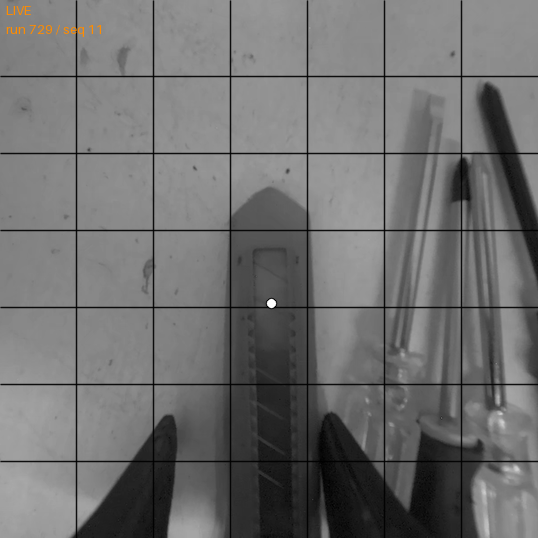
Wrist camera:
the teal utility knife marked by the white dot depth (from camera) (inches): 3
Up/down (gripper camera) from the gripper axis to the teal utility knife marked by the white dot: up
